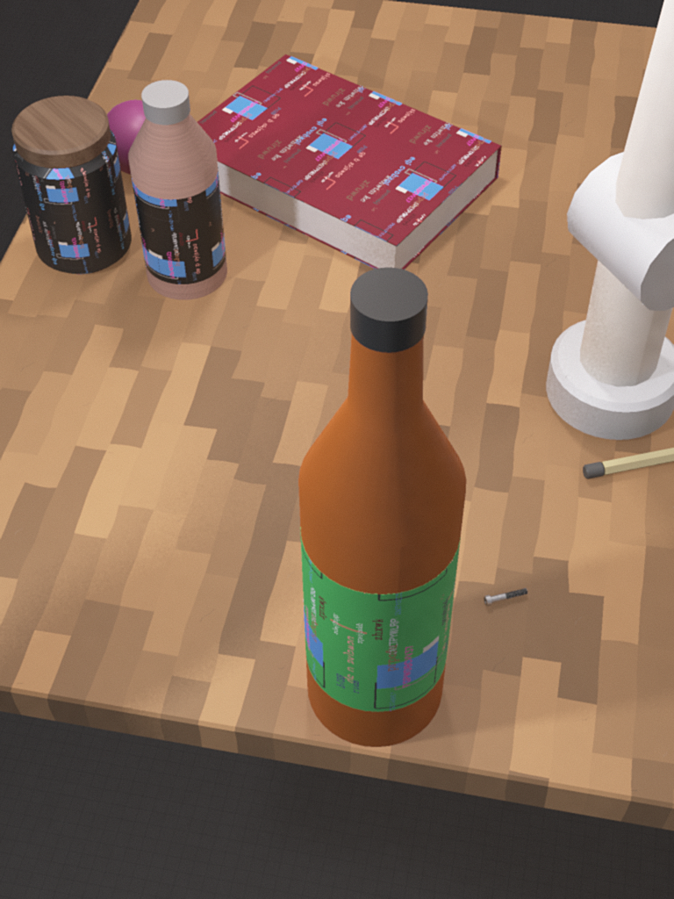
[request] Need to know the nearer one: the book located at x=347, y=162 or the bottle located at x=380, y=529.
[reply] the bottle
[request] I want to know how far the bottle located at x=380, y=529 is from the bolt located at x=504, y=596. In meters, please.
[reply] 0.224m
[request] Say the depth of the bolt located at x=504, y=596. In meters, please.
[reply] 0.763m
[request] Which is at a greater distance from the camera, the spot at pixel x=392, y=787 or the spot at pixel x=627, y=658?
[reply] the spot at pixel x=392, y=787
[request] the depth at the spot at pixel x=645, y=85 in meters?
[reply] 0.687m
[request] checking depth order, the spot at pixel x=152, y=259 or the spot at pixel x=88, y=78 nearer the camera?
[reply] the spot at pixel x=152, y=259
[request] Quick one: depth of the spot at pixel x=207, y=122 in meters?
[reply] 1.013m
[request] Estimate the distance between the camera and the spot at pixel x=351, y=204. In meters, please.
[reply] 0.949m
